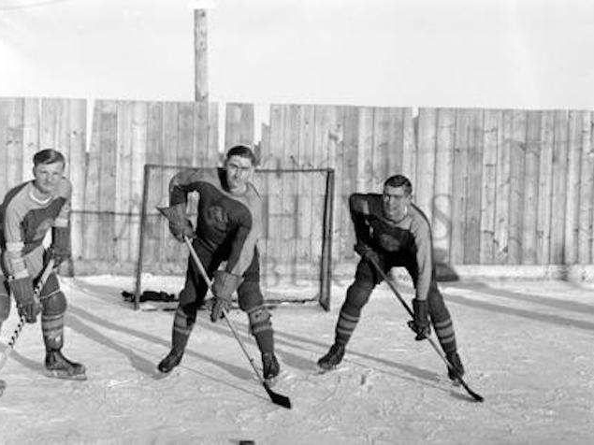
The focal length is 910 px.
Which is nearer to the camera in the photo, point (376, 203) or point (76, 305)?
point (376, 203)

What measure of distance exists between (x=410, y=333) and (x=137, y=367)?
2.60 metres

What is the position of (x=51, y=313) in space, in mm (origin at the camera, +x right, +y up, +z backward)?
(-1642, -611, -6085)

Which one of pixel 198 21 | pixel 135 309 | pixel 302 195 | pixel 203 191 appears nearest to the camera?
pixel 203 191

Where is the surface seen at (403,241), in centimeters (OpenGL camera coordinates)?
(73, -13, -621)

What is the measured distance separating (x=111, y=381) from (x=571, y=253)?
6.72m

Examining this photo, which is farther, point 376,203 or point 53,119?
point 53,119

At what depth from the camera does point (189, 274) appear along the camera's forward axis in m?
6.20

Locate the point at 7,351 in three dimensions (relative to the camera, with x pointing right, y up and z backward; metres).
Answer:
(-1.82, -0.81, -5.69)

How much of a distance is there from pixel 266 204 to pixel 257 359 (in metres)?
3.83

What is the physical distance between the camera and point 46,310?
607 centimetres

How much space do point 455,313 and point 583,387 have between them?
115 inches

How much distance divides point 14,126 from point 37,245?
15.4ft

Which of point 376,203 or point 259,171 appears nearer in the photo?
point 376,203

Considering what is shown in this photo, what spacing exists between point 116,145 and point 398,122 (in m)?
3.28

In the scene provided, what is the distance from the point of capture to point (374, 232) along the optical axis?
6336 mm

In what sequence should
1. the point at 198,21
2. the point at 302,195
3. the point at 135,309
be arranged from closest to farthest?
the point at 135,309 < the point at 302,195 < the point at 198,21

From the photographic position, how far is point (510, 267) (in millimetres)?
10814

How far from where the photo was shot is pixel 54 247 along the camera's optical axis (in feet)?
19.4

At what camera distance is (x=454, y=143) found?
1074cm

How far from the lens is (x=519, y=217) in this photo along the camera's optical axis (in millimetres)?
10861

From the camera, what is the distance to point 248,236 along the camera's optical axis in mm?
5902

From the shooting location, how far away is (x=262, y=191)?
1049 centimetres
